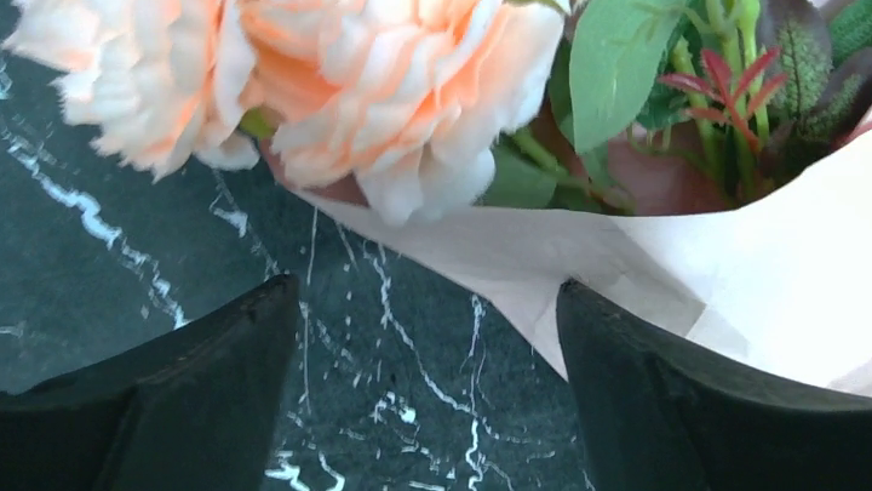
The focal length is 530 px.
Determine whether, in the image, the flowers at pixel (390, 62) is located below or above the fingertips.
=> Above.
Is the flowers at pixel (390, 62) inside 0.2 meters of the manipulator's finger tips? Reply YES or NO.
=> YES.
